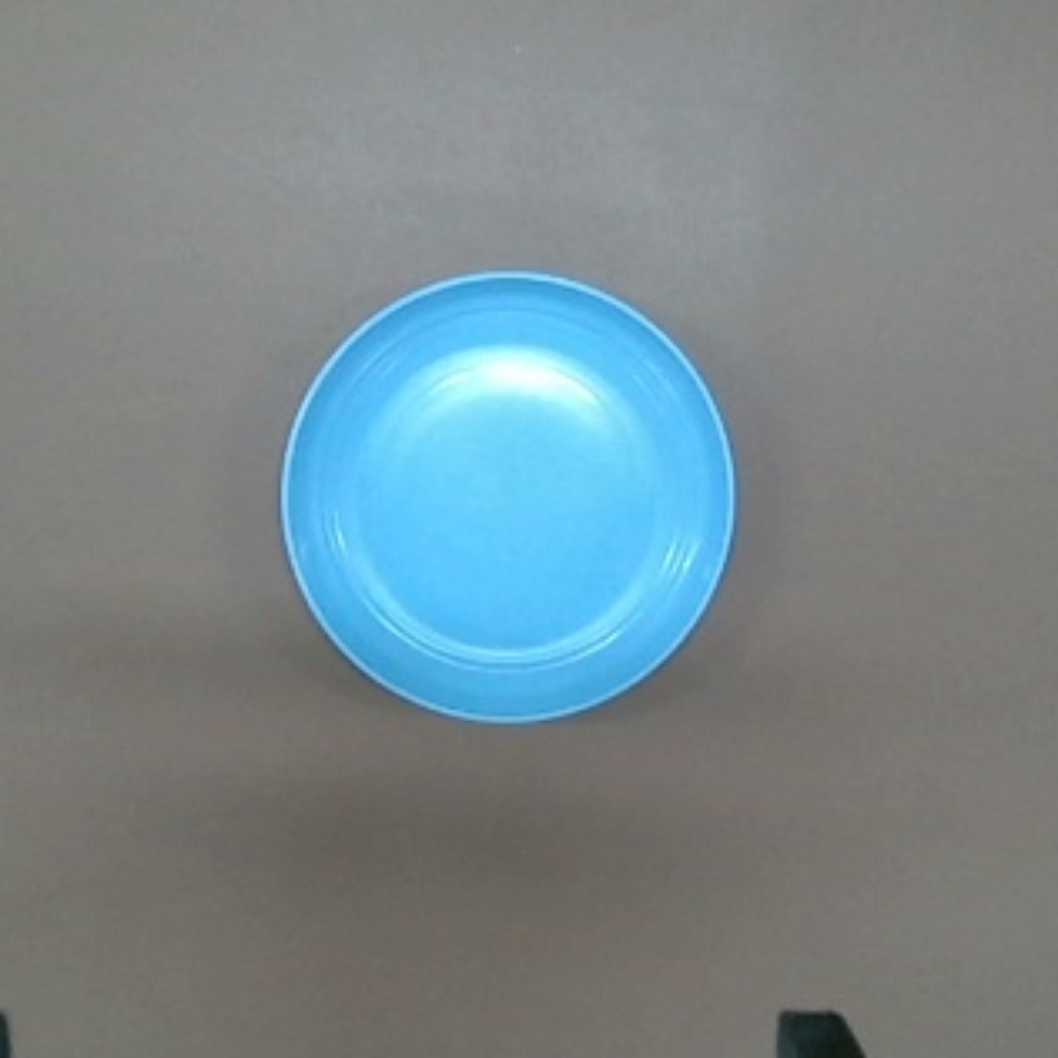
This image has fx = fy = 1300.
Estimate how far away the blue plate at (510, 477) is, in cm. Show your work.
Real size: about 19.6 cm
Edge pixels: (349, 657), (666, 339)
Size in the image = sqrt((666 - 349)^2 + (657 - 339)^2) = 449 px
Distance = focal length * real size / size in the image = 1300 * 19.6 / 449 = 56.7 cm
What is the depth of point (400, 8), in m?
0.559
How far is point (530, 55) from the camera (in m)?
0.562
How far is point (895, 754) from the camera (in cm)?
60.6
